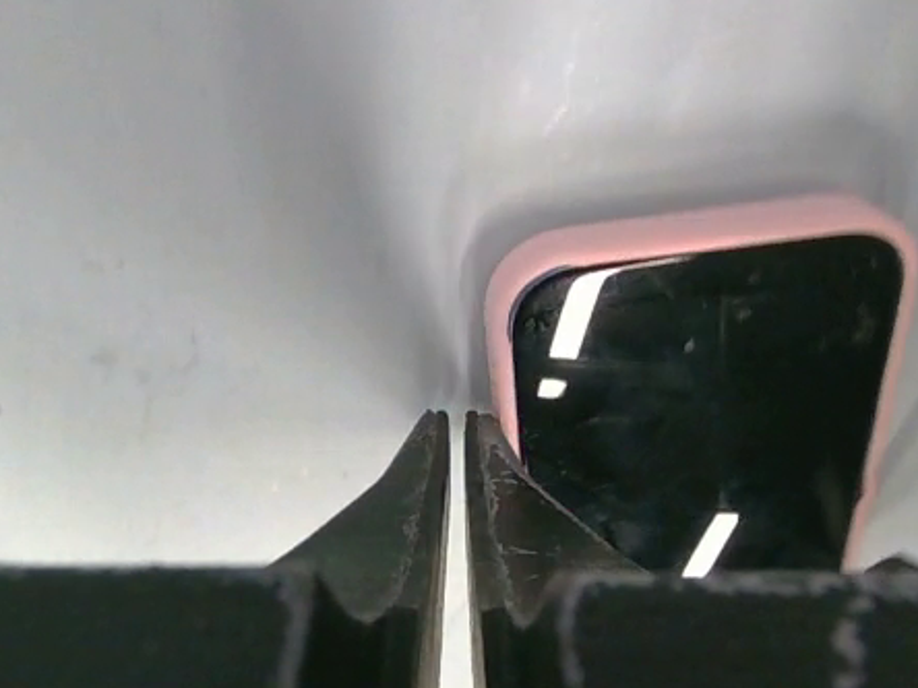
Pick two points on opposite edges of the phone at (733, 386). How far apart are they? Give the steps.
True span ≈ 7.4 cm
Edges: (495, 397), (896, 379)
Span in the image = √((896 − 495)² + (397 − 379)²) = 401 px
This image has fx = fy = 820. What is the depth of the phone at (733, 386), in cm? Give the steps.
Depth = focal length × true span / span in the image = 820 × 7.4 / 401 = 15.1 cm
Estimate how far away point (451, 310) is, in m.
0.15
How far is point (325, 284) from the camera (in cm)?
14.0
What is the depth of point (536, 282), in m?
0.13
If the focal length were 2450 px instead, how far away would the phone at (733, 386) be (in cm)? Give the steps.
Depth = focal length × true span / span in the image = 2450 × 7.4 / 401 = 45.2 cm
